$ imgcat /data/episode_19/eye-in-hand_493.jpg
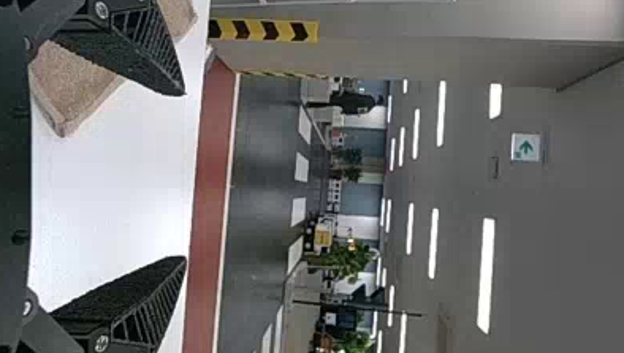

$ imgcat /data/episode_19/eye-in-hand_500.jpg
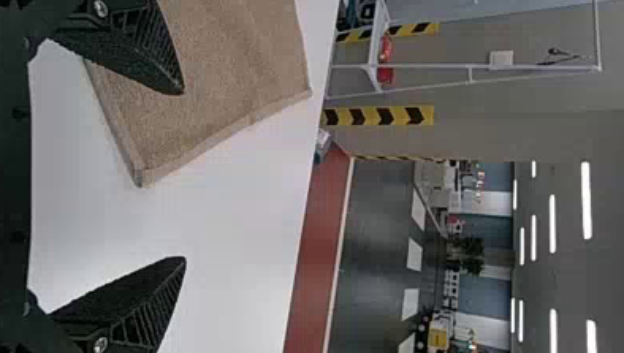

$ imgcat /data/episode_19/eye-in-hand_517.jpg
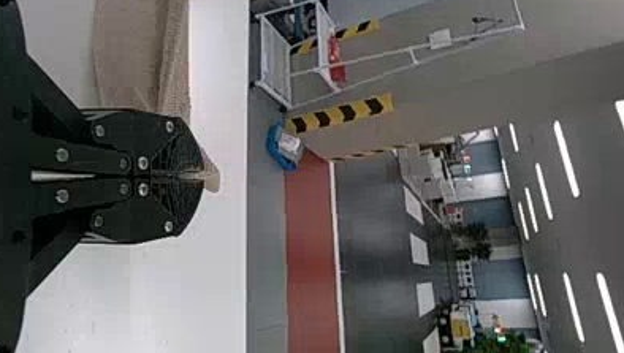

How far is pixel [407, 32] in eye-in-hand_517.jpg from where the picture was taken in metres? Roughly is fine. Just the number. 2.3
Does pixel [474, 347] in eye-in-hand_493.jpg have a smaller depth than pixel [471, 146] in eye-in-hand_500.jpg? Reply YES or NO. NO
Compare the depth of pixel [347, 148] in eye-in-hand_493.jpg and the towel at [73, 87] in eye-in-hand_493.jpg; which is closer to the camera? towel at [73, 87] in eye-in-hand_493.jpg
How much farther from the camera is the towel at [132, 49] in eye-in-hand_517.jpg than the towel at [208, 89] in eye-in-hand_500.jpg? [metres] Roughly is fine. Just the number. 0.1
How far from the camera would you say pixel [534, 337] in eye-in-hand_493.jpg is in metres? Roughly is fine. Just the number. 2.8
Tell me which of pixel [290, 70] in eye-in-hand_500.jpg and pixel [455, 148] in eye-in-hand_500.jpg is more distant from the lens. pixel [455, 148] in eye-in-hand_500.jpg
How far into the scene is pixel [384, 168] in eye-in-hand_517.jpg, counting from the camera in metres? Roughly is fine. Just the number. 5.5
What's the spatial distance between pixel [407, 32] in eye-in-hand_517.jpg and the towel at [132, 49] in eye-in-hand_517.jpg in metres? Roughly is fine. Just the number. 2.2
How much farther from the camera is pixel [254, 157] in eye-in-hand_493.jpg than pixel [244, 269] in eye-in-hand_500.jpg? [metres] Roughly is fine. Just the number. 3.5
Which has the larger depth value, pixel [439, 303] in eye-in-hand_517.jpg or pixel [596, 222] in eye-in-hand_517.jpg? pixel [439, 303] in eye-in-hand_517.jpg
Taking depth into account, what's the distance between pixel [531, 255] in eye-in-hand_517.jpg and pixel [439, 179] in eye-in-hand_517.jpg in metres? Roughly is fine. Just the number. 4.9
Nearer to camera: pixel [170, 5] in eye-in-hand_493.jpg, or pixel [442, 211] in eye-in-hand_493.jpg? pixel [170, 5] in eye-in-hand_493.jpg
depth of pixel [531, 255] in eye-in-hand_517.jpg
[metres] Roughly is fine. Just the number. 10.4
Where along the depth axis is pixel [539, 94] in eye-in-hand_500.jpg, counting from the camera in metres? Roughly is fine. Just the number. 1.9
